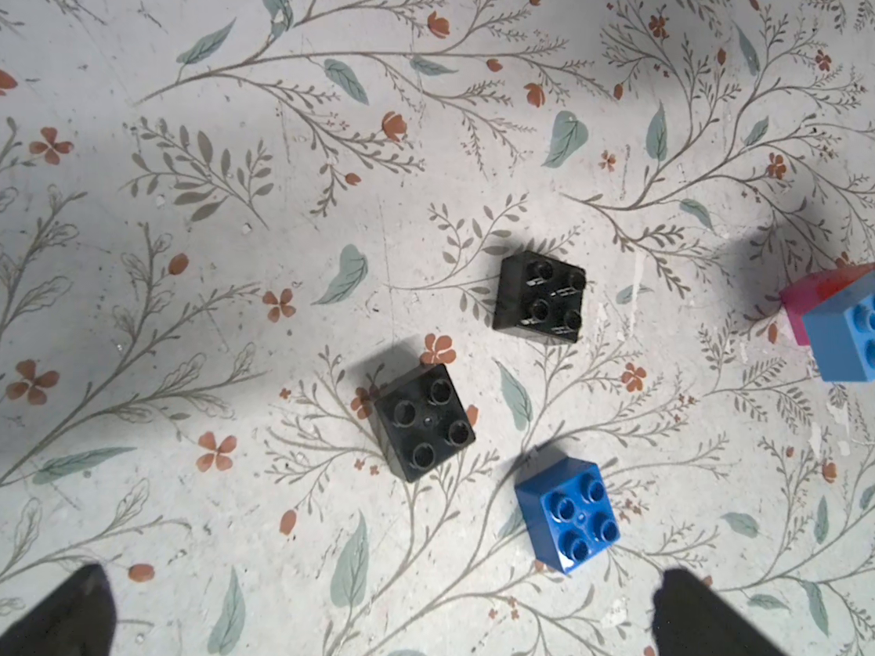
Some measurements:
Question: For someone standing across from the camera and looking straight back at it, is the dark blue lego brick at <563, 498> to the left or right of the square studded black brick at <417, 406>?
Answer: Left

Question: Which one, the dark blue lego brick at <563, 498> or the square studded black brick at <417, 406>, is not the rightmost of the two?
Answer: The square studded black brick

